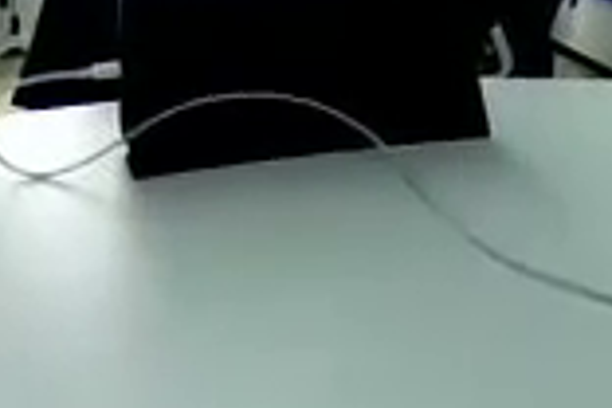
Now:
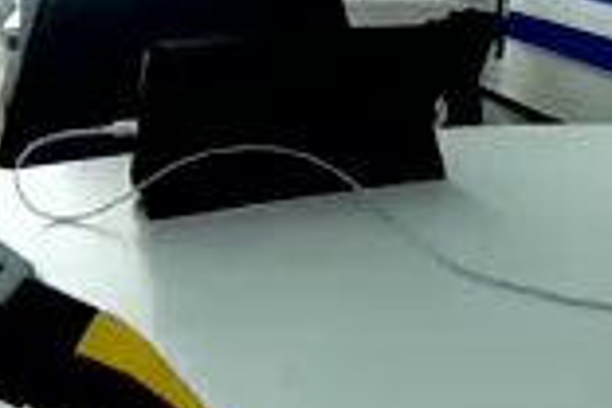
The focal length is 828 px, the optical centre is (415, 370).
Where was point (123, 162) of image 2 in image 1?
[109, 110]
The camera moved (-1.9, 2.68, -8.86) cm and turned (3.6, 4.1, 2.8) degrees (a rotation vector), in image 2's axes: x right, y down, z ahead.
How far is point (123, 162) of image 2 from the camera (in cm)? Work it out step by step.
Match in image 1: (109, 110)
Lens distortion: too large to triangulate
Estimated depth ≈ 63.3 cm
